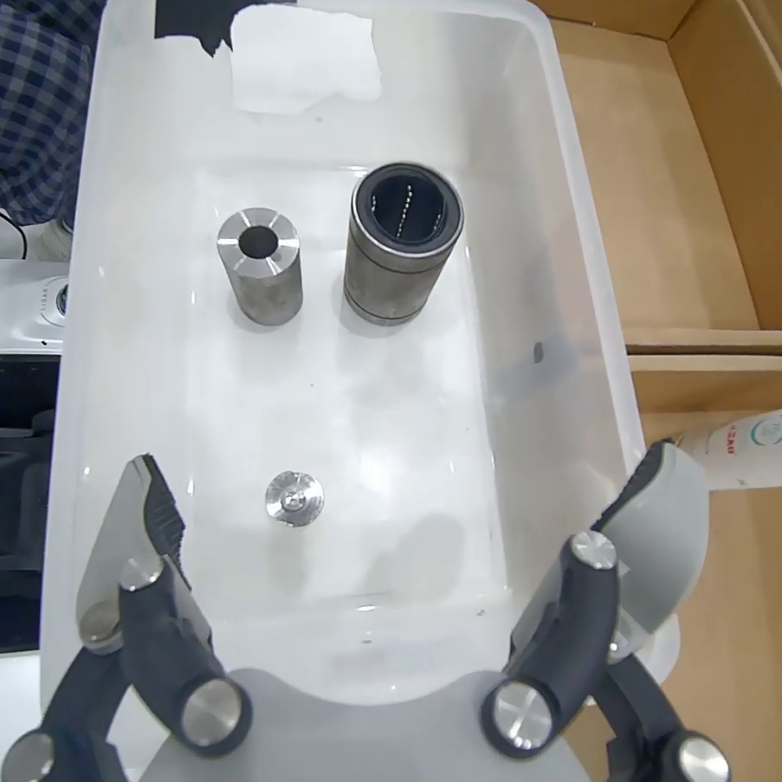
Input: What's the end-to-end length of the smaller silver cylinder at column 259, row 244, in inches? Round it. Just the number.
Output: 2
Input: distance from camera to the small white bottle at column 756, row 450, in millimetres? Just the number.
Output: 199
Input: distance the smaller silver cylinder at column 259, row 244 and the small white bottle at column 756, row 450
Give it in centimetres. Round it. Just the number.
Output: 27
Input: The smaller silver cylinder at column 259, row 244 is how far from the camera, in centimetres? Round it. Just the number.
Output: 20
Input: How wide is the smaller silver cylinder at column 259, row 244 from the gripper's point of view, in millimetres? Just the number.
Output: 35
